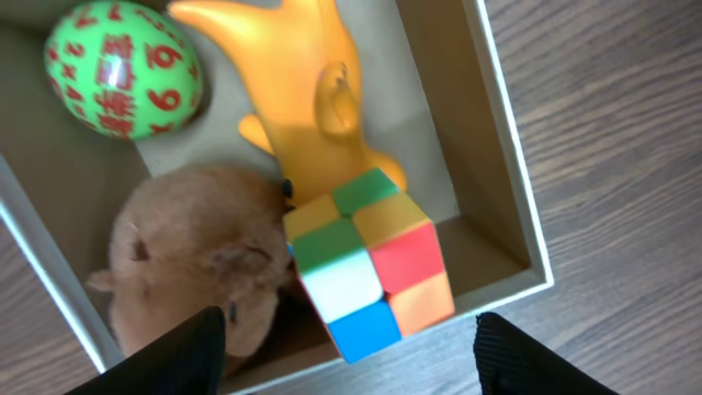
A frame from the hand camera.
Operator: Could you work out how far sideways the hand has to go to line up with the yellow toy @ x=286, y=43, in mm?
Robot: Left: 28mm
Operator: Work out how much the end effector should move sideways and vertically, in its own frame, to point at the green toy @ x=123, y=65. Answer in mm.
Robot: Left: 99mm, up: 57mm
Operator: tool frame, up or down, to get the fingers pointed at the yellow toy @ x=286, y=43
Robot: Up
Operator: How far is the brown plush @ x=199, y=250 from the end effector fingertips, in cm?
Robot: 7.7cm
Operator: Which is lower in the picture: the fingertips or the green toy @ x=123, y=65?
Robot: The fingertips
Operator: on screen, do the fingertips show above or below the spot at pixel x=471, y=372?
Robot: Above
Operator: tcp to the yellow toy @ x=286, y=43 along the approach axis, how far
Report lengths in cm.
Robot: 10.0cm
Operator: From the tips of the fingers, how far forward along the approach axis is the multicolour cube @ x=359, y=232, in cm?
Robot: 4.1cm
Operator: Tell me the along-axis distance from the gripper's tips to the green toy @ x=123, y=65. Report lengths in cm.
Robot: 9.2cm
